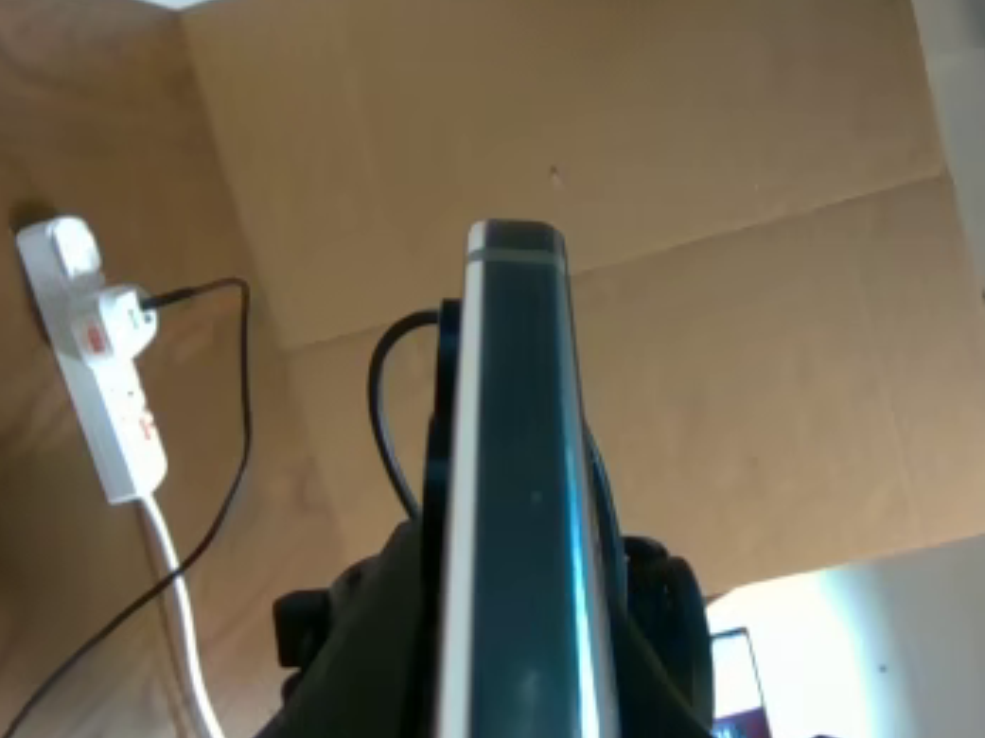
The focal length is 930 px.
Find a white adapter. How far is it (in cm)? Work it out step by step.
Position in the image: (97, 322)
Endpoints: (62, 220), (158, 481)
Span in the image = sqrt((158 - 62)^2 + (481 - 220)^2) = 278 px
Real span ≈ 20.2 cm
Distance = focal length * real span / span in the image = 930 * 20.2 / 278 = 67.6 cm
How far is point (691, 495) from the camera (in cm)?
104.1
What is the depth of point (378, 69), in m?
1.021
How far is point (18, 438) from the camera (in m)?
0.580
